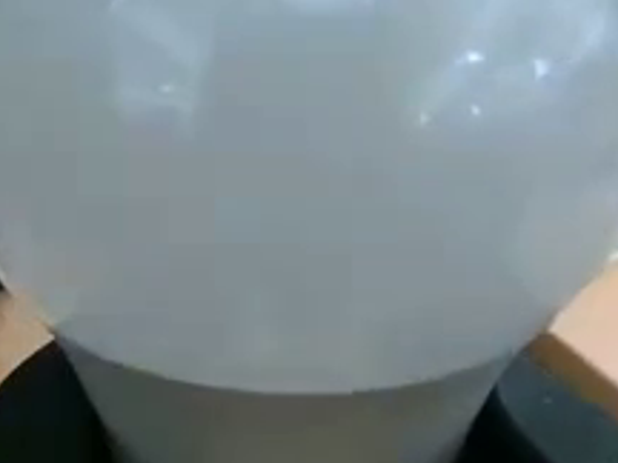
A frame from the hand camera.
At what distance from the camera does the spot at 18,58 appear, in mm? That's 62 millimetres.
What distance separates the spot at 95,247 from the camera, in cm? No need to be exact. Somewhere near 6 centimetres.
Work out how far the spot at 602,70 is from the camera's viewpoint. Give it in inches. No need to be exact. Depth: 3 inches.
